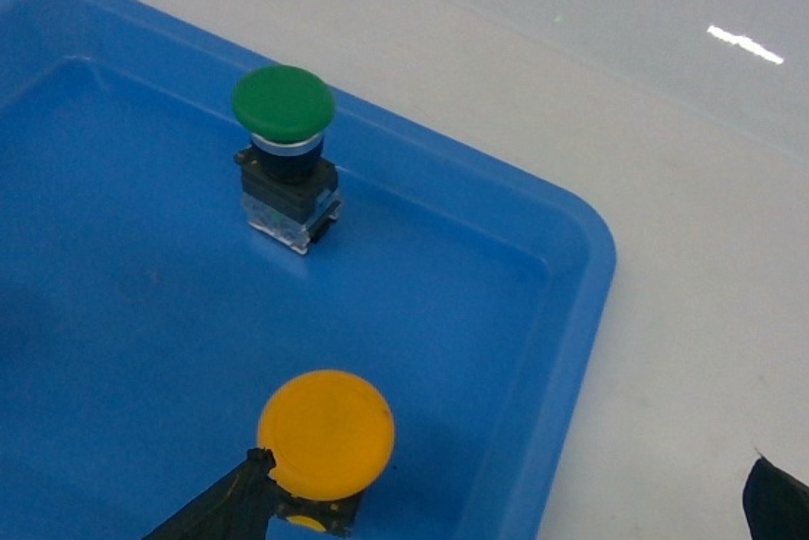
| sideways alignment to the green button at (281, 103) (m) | left 0.076 |
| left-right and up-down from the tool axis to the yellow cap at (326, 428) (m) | left 0.046, down 0.029 |
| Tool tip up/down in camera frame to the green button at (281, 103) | up |
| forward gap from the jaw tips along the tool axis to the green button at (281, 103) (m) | 0.153 |
